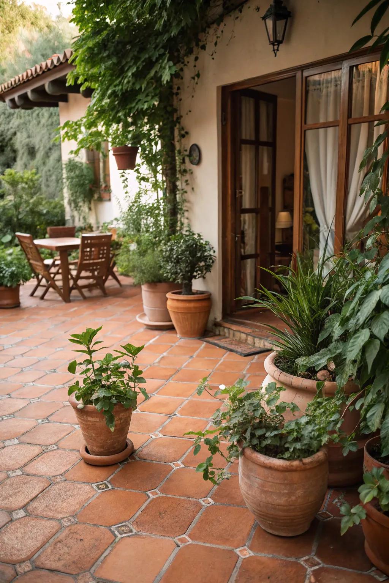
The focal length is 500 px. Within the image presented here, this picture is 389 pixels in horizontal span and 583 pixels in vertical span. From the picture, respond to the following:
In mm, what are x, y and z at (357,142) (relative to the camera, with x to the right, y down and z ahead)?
(1228, -1122, 3797)

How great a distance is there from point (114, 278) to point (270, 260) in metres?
2.88

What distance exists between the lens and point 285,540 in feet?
7.29

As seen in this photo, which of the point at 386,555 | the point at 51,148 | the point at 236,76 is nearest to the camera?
the point at 386,555

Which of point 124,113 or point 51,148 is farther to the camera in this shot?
point 51,148

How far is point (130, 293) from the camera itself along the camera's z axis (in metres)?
7.29

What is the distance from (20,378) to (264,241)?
2945mm

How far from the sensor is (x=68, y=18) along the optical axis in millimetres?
13766

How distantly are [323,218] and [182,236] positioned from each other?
1.56 meters

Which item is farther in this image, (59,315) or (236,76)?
(59,315)

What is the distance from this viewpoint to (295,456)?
83.4 inches

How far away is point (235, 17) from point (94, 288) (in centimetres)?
440

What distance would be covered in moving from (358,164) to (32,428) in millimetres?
3007

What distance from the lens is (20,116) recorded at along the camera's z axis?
12.2m

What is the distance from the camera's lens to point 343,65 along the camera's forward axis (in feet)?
12.3

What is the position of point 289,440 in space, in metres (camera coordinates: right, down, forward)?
(0.41, 0.64, 2.15)

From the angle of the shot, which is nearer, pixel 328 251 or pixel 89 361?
pixel 89 361

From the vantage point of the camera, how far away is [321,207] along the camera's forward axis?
417cm

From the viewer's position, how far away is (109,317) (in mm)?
6070

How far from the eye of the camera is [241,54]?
4605 millimetres

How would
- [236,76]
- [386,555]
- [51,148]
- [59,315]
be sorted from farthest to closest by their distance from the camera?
[51,148] → [59,315] → [236,76] → [386,555]

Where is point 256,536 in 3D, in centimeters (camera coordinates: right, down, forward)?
(28, 109, 225)

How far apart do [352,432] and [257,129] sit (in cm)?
376
